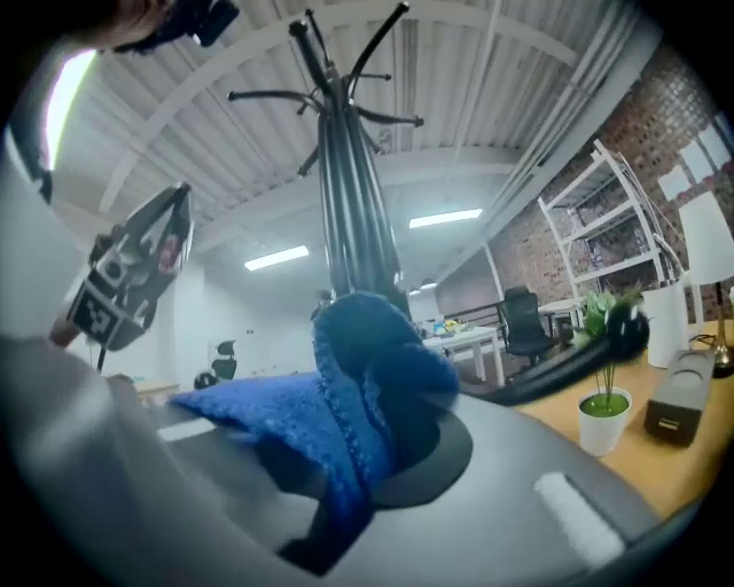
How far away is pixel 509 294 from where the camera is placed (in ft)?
6.47

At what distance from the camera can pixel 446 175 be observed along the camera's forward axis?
6.131ft

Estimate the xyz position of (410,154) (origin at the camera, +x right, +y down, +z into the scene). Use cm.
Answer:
(48.3, -168.1, 180.9)

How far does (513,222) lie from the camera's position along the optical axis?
2587mm

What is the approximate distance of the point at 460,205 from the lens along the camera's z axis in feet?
9.78

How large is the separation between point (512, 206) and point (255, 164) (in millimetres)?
4028

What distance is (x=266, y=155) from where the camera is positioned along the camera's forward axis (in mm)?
1479

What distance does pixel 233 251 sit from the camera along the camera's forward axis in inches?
117.95

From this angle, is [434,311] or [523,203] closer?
[523,203]

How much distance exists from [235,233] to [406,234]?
3.33 meters

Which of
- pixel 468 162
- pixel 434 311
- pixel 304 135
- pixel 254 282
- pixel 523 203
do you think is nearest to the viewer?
pixel 304 135

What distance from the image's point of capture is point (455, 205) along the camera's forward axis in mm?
2972

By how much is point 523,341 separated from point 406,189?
2774 mm

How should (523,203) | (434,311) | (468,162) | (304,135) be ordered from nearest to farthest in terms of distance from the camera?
(304,135) → (468,162) → (523,203) → (434,311)

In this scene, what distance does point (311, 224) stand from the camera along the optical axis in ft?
9.86

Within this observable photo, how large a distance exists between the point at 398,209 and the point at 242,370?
14.931 ft

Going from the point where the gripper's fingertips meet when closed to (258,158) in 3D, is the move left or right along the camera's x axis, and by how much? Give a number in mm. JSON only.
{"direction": "left", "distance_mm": 1270}

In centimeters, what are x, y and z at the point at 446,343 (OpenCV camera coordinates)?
(80.1, 57.6, 170.8)

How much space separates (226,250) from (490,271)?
5830 millimetres

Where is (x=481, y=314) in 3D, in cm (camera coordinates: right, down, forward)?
(273.8, 63.8, 387.5)

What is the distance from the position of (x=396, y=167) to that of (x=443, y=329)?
225.3cm

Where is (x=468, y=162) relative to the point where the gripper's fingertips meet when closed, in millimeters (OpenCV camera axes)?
(1228, -1649, 1610)

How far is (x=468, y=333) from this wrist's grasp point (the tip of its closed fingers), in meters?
2.18

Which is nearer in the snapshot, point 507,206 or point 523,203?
point 523,203

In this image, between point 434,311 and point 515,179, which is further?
point 434,311

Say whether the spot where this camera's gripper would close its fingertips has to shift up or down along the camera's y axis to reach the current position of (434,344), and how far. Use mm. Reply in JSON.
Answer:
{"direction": "down", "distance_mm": 548}

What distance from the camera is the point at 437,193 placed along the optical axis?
2700 mm
